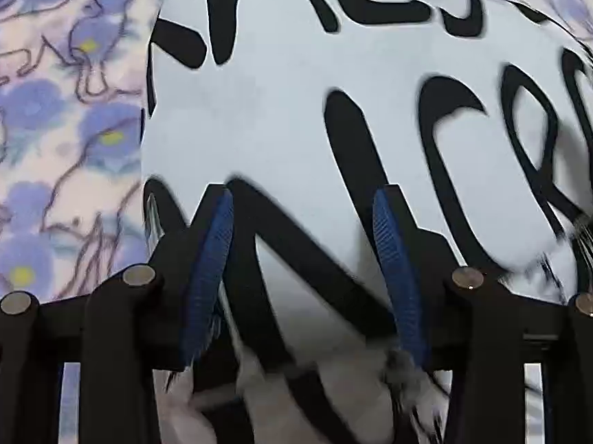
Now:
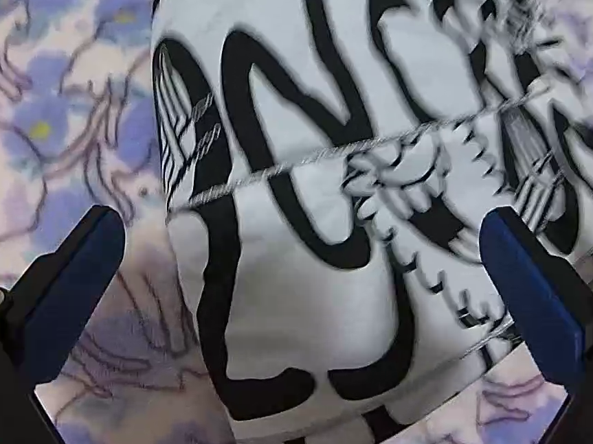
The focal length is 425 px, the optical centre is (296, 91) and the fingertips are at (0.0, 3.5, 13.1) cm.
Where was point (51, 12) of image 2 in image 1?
[30, 130]
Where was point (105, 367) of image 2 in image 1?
out of view
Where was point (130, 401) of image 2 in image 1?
out of view
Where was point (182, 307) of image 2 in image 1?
out of view
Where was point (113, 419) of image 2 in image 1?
out of view
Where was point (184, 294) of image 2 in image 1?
out of view
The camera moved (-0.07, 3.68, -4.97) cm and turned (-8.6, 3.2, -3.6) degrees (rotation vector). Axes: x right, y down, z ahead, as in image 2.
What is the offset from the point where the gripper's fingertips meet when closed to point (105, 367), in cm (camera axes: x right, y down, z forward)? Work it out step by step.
Same point in image 1: out of view, so can't triangulate
Estimated depth ≈ 16.9 cm
Right of the camera ≈ -9.9 cm
Down from the camera ≈ 14.3 cm
Offset = (right, down, depth) - fingertips = (-9.9, 14.3, 16.9) - (0.0, 3.5, 13.1) = (-9.9, 10.8, 3.8) cm
If I closed now, would that point be between the fingertips? no
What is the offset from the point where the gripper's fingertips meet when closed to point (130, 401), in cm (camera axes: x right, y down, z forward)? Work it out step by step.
Same point in image 1: out of view, so can't triangulate
Estimated depth ≈ 16.3 cm
Right of the camera ≈ -8.5 cm
Down from the camera ≈ 15.9 cm
Offset = (right, down, depth) - fingertips = (-8.5, 15.9, 16.3) - (0.0, 3.5, 13.1) = (-8.5, 12.4, 3.2) cm
If I closed now, would that point be between the fingertips? no
